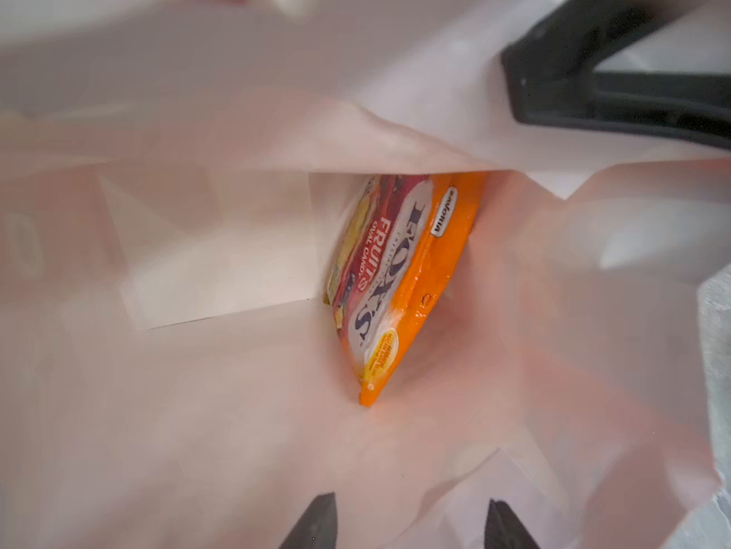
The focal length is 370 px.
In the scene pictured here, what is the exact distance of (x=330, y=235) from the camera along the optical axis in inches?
10.96

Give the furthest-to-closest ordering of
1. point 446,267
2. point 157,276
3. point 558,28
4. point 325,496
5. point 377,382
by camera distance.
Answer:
point 157,276 > point 377,382 > point 446,267 > point 325,496 > point 558,28

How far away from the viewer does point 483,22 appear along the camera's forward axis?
2.81 inches

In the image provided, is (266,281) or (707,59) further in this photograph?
(266,281)

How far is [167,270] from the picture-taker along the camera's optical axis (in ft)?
0.856

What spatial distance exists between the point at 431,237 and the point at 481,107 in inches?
3.70

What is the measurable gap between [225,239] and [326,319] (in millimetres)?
90

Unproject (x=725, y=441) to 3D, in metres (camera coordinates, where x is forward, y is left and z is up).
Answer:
(0.270, -0.302, -0.130)

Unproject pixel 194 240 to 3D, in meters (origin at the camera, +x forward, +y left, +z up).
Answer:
(0.257, 0.109, 0.019)

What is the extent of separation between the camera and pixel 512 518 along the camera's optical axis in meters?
0.076

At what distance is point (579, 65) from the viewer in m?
0.071

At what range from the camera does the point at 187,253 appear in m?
0.260

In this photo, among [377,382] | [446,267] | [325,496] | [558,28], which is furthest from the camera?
[377,382]

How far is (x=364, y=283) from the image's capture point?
221 mm

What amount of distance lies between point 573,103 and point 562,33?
0.013m

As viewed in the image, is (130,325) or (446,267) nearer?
(446,267)

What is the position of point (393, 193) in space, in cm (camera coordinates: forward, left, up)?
(19.9, -1.5, 3.9)

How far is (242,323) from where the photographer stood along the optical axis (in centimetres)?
29.0

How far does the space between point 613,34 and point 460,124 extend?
3.4 cm

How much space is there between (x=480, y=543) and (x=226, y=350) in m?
0.201

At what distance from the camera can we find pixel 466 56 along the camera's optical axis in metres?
0.077

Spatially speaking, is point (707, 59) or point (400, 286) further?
point (400, 286)

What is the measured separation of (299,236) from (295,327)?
0.065 meters
